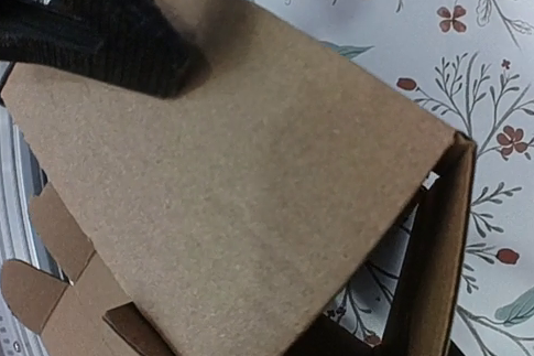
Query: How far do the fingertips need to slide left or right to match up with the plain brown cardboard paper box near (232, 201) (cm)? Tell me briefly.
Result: My estimate is 1.6cm left.
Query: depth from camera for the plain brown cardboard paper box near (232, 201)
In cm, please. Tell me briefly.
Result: Close to 5.8cm.
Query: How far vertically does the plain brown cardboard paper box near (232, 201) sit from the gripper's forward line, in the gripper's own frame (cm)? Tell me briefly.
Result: 5.3cm up.
